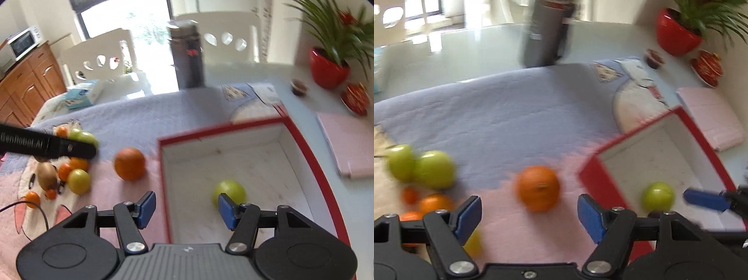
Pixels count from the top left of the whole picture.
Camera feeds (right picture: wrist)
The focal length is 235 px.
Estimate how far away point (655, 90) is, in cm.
42.8
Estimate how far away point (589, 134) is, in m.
0.363
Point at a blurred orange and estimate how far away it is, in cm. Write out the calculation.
Pixel: (537, 188)
Endpoints: (535, 166), (541, 213)
Size in the image = √((541 − 535)² + (213 − 166)²) = 47 px
Real size ≈ 5.7 cm
Distance = focal length × real size ÷ size in the image = 235 × 5.7 ÷ 47 = 28.5 cm
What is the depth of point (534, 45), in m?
0.397
